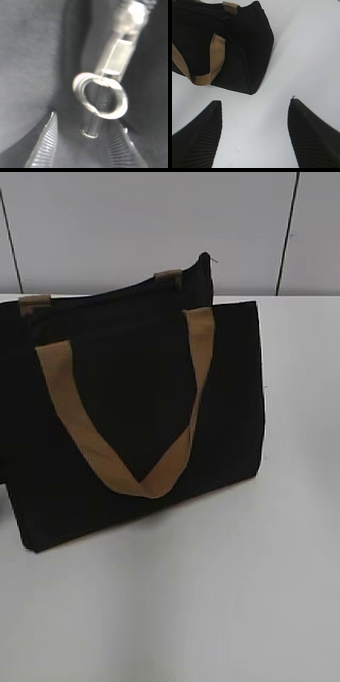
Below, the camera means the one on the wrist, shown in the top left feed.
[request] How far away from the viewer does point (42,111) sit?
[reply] 12.1 centimeters.
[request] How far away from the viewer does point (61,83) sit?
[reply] 11.9 centimeters.
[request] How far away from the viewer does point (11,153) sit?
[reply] 7.1 centimeters.
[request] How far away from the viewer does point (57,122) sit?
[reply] 12.4 centimeters.
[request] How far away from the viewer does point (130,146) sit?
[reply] 7.8 centimeters.
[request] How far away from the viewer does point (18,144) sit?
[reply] 7.8 centimeters.
